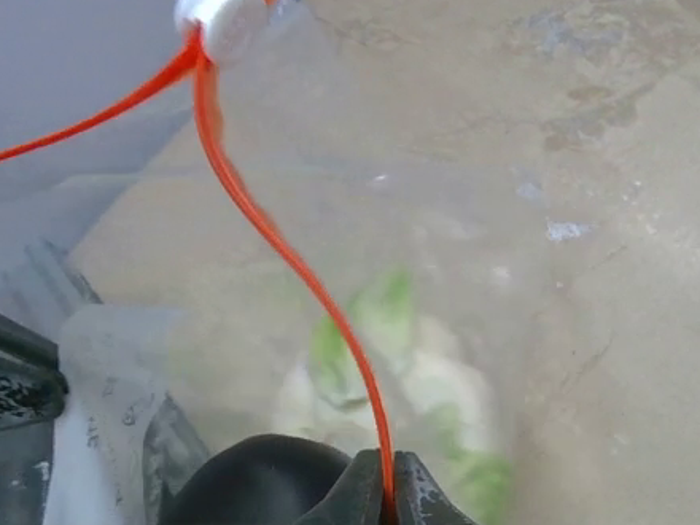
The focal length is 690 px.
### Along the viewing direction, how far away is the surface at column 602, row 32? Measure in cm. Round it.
approximately 45 centimeters

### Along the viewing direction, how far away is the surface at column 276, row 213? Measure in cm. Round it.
approximately 50 centimeters

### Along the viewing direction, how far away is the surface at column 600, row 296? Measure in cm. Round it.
approximately 37 centimeters

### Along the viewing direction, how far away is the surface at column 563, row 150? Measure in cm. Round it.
approximately 42 centimeters

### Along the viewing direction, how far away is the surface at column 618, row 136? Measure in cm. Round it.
approximately 41 centimeters

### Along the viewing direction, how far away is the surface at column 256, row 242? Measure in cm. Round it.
approximately 51 centimeters

